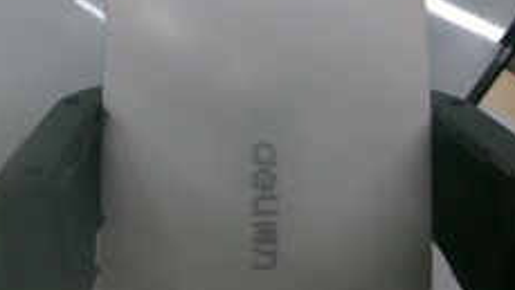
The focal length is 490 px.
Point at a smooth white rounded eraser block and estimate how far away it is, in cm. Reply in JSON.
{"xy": [268, 232], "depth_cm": 8.4}
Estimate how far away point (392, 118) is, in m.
0.086
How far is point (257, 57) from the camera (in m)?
0.087
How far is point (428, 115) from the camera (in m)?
0.086
